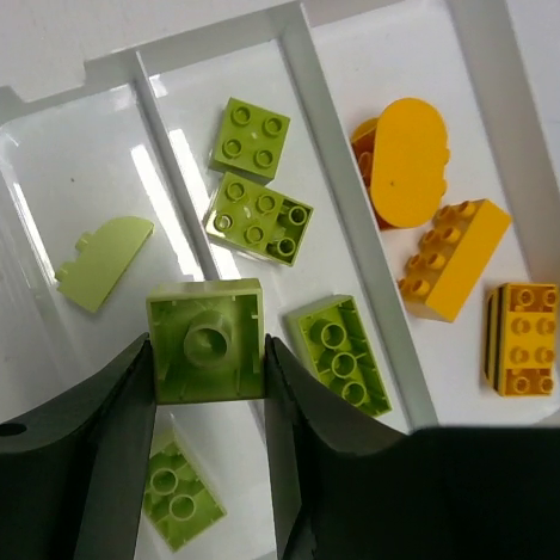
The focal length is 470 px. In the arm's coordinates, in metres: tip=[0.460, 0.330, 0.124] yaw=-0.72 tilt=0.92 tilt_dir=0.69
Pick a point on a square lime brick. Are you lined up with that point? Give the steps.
Square lime brick: pixel (205, 325)
Where the gripper would land if lowered straight down: (212, 345)
Offset right in the image ~ -0.005 m
Offset up in the image ~ 0.007 m
Image right, in the arm's axes = (cos(yaw), sin(yaw)) = (cos(-0.72), sin(-0.72)) = (0.752, -0.659)
Image up, in the arm's axes = (-sin(yaw), cos(yaw)) = (0.659, 0.752)
Move = offset right * image right + offset up * image up = -0.005 * (0.752, -0.659) + 0.007 * (0.659, 0.752) = (0.001, 0.009) m
Target = tip + move = (0.460, 0.330) + (0.001, 0.009) = (0.461, 0.339) m
Length of the move = sqrt(0.001**2 + 0.009**2) = 0.009 m
Lined up (within 0.02 m)? 0.009 < 0.02, so yes
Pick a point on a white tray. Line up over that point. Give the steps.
White tray: pixel (103, 149)
Where the gripper would land if lowered straight down: (212, 345)
Offset right in the image ~ -0.041 m
Offset up in the image ~ 0.088 m
Image right, in the arm's axes = (cos(yaw), sin(yaw)) = (cos(-0.72), sin(-0.72)) = (0.752, -0.659)
Image up, in the arm's axes = (-sin(yaw), cos(yaw)) = (0.659, 0.752)
Move = offset right * image right + offset up * image up = -0.041 * (0.752, -0.659) + 0.088 * (0.659, 0.752) = (0.027, 0.093) m
Target = tip + move = (0.460, 0.330) + (0.027, 0.093) = (0.487, 0.423) m
Length of the move = sqrt(0.027**2 + 0.093**2) = 0.097 m
Lined up to begin with (within 0.02 m)? 0.097 >= 0.02, so no
